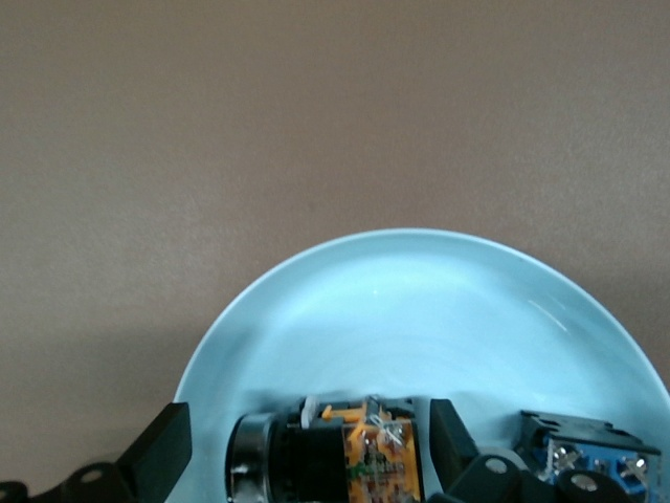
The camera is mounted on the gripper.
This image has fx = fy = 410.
Question: How far into the scene is the point at (510,197), counting from the camera? Give it in cm.
Answer: 15.9cm

Question: Give an estimate of the distance between the point at (135,252) and the orange switch at pixel (338,461). Give it in cm.
Answer: 12.3cm

Question: Give me the depth of the point at (22,201). Give it in cm.
Answer: 19.0cm

Question: Guess how far the orange switch at pixel (338,461) is from the lens. Give it in cm.
Answer: 13.6cm

Question: From this vantage point, how far off is the point at (470,336)? Give it in cm.
Answer: 15.2cm

Question: Give me the depth of the point at (135,252). Give it in cm.
Answer: 18.0cm

Question: Estimate the camera's range to the point at (637,248). Give it in cm.
Answer: 15.1cm

